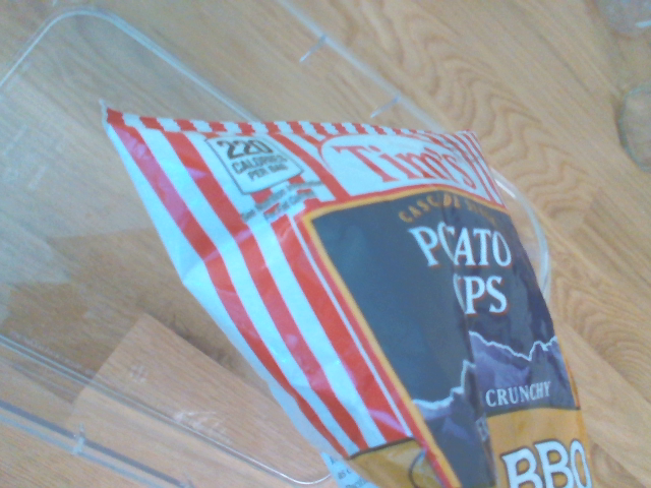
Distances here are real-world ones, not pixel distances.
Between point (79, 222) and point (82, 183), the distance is 1.7 centimetres.
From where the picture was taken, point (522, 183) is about 39.8 centimetres away.
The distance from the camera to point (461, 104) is 38.1 centimetres.
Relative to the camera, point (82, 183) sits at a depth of 27.3 centimetres.
